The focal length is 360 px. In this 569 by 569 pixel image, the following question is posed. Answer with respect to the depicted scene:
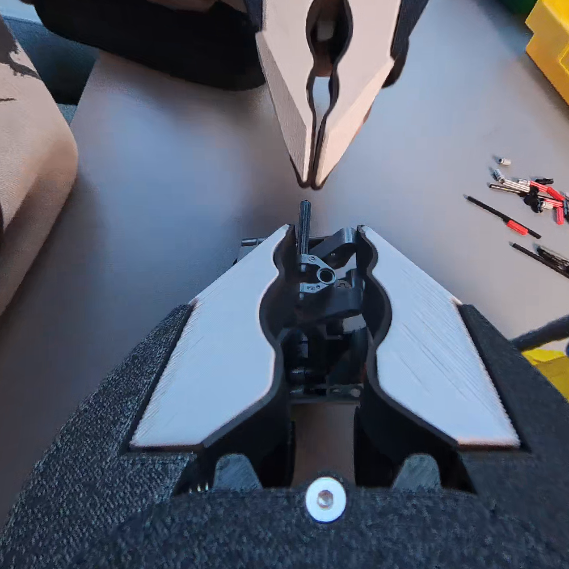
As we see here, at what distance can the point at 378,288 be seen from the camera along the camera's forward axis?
9.9 cm

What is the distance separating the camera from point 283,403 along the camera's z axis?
0.075m

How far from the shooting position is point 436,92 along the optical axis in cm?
31.1

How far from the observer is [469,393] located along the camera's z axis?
6.8cm

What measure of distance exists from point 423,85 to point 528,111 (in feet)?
0.372

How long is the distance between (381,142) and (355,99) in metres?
0.142

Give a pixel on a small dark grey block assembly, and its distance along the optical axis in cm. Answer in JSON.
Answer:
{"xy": [326, 295], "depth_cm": 13.5}

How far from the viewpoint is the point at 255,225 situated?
0.763 feet

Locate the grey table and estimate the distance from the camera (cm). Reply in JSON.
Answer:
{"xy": [179, 162], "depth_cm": 24.5}

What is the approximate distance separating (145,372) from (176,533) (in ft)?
0.117

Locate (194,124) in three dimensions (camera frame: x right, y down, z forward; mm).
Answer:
(-60, -115, 260)

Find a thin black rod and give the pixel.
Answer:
[303, 225]

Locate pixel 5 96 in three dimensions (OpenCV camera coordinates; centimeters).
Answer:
(-13.0, -9.0, 18.6)

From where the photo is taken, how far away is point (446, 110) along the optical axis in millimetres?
303

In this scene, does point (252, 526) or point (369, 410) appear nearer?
point (252, 526)

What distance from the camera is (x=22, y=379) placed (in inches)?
7.33

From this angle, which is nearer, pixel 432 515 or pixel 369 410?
pixel 432 515

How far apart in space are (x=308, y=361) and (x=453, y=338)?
76mm

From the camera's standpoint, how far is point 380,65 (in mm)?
146
